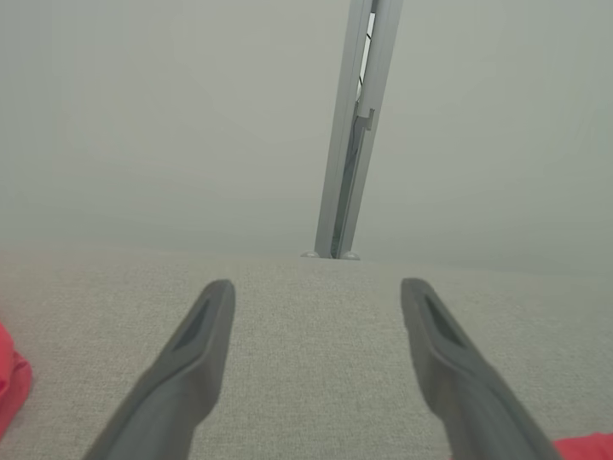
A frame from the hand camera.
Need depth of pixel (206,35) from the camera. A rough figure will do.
62 centimetres.
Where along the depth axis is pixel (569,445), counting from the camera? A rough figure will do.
23 centimetres.
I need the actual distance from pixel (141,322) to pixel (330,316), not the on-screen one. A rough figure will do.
15 centimetres.
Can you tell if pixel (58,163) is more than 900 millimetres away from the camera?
No.
